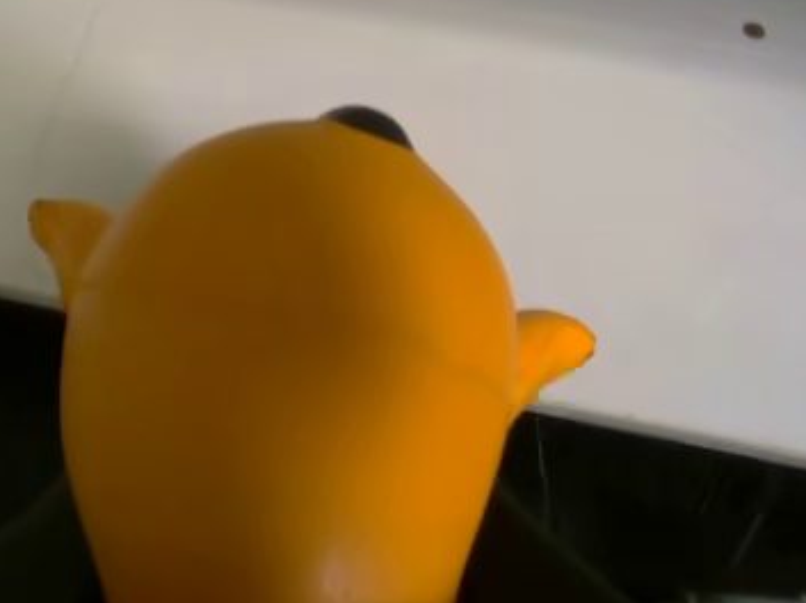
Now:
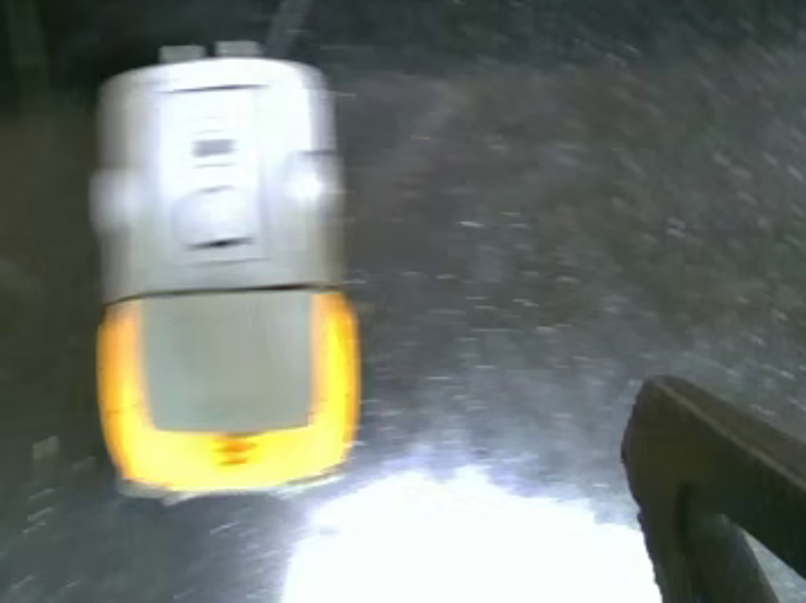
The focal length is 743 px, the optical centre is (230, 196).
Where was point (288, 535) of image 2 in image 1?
out of view
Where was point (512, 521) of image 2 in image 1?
out of view
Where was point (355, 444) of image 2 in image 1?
out of view
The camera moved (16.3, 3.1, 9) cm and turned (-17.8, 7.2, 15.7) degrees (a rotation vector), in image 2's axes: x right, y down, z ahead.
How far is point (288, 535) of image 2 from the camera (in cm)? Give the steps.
Same point in image 1: out of view, so can't triangulate
Depth: about 20.6 cm
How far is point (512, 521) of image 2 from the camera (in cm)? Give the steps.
Same point in image 1: out of view, so can't triangulate
Depth: about 20.6 cm
